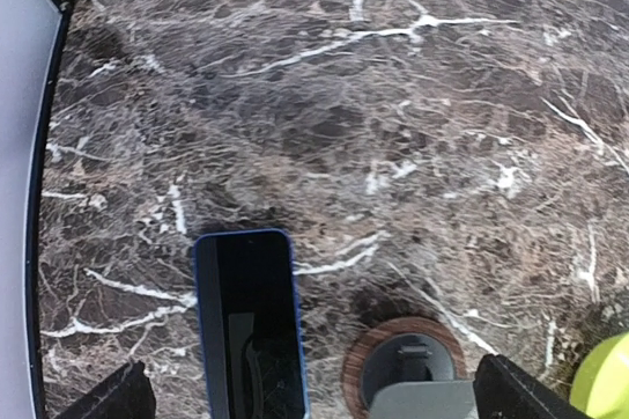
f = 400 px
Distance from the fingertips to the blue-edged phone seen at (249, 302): 18.6 cm.
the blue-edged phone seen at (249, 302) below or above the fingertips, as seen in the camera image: Above.
